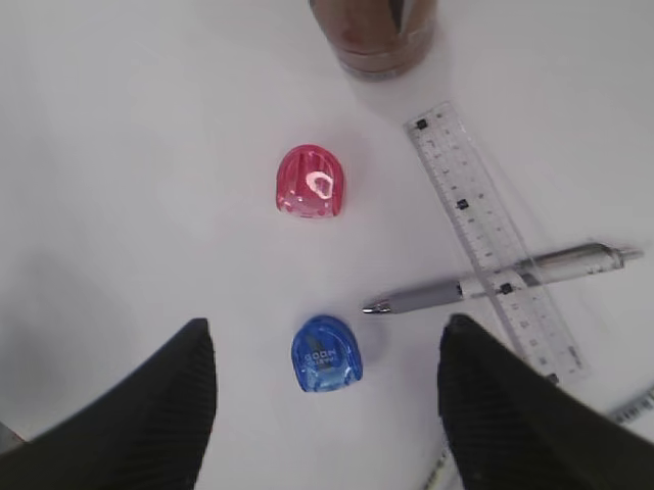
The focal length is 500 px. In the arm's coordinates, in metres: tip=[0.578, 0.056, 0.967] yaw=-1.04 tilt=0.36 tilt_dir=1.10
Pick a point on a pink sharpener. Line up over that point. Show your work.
Pink sharpener: pixel (311, 183)
Where the gripper would land: (377, 232)
Offset right in the picture ≈ -0.036 m
Offset up in the picture ≈ 0.028 m
Picture right, in the arm's axes = (cos(yaw), sin(yaw)) = (cos(-1.04), sin(-1.04)) = (0.506, -0.862)
Picture up, in the arm's axes = (-sin(yaw), cos(yaw)) = (0.862, 0.506)
Move = offset right × picture right + offset up × picture up = -0.036 × (0.506, -0.862) + 0.028 × (0.862, 0.506) = (0.006, 0.045) m
Goal = tip + move = (0.578, 0.056) + (0.006, 0.045) = (0.584, 0.101) m
Length of the move = √(0.006² + 0.045²) = 0.045 m
Lined up before moving (within 0.02 m)? 0.045 ≥ 0.02, so no
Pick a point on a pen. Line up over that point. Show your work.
Pen: pixel (429, 295)
Where the gripper would land: (377, 232)
Offset right in the picture ≈ 0.030 m
Offset up in the picture ≈ -0.034 m
Picture right, in the arm's axes = (cos(yaw), sin(yaw)) = (cos(-1.04), sin(-1.04)) = (0.506, -0.862)
Picture up, in the arm's axes = (-sin(yaw), cos(yaw)) = (0.862, 0.506)
Move = offset right × picture right + offset up × picture up = 0.030 × (0.506, -0.862) + (-0.034) × (0.862, 0.506) = (-0.014, -0.043) m
Goal = tip + move = (0.578, 0.056) + (-0.014, -0.043) = (0.564, 0.013) m
Length of the move = √((-0.014)² + (-0.043)²) = 0.045 m
Lined up before moving (within 0.02 m)? 0.045 ≥ 0.02, so no
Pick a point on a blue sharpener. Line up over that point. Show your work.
Blue sharpener: pixel (325, 354)
Where the gripper would land: (377, 232)
Offset right in the picture ≈ -0.026 m
Offset up in the picture ≈ -0.067 m
Picture right, in the arm's axes = (cos(yaw), sin(yaw)) = (cos(-1.04), sin(-1.04)) = (0.506, -0.862)
Picture up, in the arm's axes = (-sin(yaw), cos(yaw)) = (0.862, 0.506)
Move = offset right × picture right + offset up × picture up = -0.026 × (0.506, -0.862) + (-0.067) × (0.862, 0.506) = (-0.071, -0.011) m
Goal = tip + move = (0.578, 0.056) + (-0.071, -0.011) = (0.507, 0.045) m
Length of the move = √((-0.071)² + (-0.011)²) = 0.072 m
Lined up before moving (within 0.02 m)? 0.072 ≥ 0.02, so no
